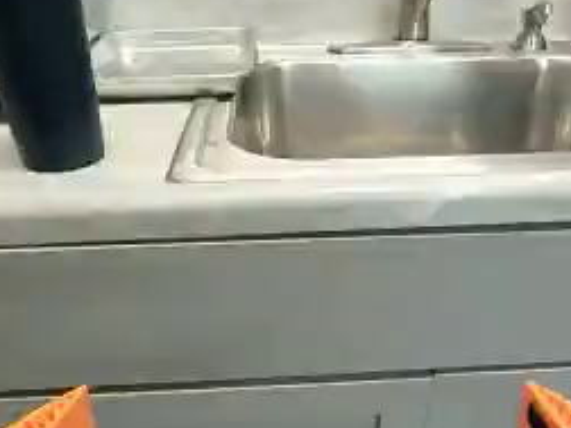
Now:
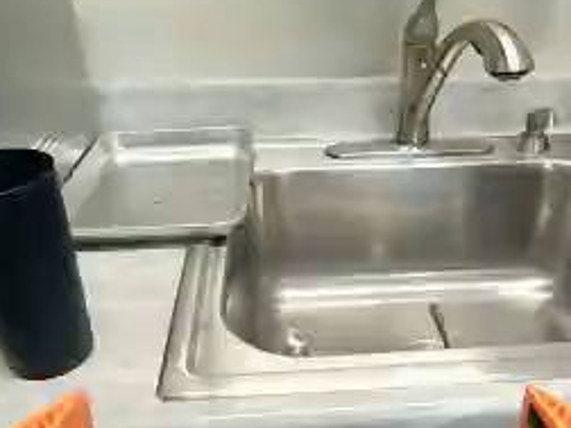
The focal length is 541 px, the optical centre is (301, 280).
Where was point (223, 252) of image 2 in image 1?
[228, 105]
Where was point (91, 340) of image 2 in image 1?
[103, 149]
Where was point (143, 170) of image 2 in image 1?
[151, 61]
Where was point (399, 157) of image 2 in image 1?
[400, 52]
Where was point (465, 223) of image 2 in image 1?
[465, 120]
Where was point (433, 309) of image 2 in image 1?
hidden
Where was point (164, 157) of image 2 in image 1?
[171, 54]
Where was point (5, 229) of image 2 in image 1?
out of view
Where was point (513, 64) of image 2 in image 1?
out of view
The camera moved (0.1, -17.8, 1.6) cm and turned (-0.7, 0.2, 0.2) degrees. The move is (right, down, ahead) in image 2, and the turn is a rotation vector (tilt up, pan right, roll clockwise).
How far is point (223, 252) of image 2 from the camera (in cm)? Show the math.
Match in image 1: (228, 105)
Lens distortion: small
Without the rotation = (228, 105) rotated by (0.7, -0.2, -0.2) degrees = (225, 98)
Disparity in y = 98 - 252 = -154 px
Pixels from centre = 98 - 280 = -182 px
Depth = (focal length * move down - pixels from centre * move ahead) / disparity = (541 * (-17.8) - (-182) * 1.6) / (-154) = (-9629.8 - (-291.2)) / (-154) = -9338.6 / (-154) = 60.6 cm
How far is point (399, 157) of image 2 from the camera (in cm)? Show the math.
Match in image 1: (400, 52)
Lens distortion: small
Without the rotation = (400, 52) rotated by (0.7, -0.2, -0.2) degrees = (398, 44)
Disparity in y = 44 - 157 = -113 px
Pixels from centre = 44 - 280 = -236 px
Depth = (focal length * move down - pixels from centre * move ahead) / disparity = (541 * (-17.8) - (-236) * 1.6) / (-113) = (-9629.8 - (-377.6)) / (-113) = -9252.2 / (-113) = 81.9 cm
